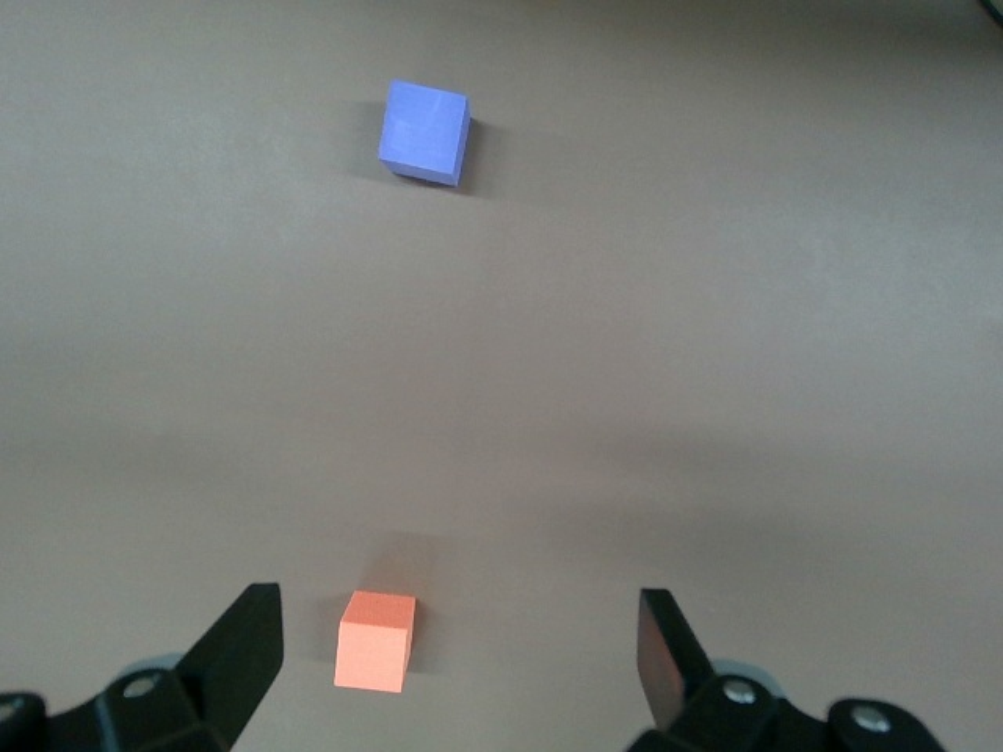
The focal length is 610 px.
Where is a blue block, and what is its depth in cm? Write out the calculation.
Position in the image: (427, 121)
Edges: (384, 125), (466, 140)
Apparent size = √((466 - 384)² + (140 - 125)²) = 83 px
Actual size ≈ 6.4 cm
Distance = focal length · actual size / apparent size = 610 · 6.4 / 83 = 47.0 cm
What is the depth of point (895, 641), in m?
0.602
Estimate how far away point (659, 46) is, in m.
0.515
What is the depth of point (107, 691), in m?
0.106
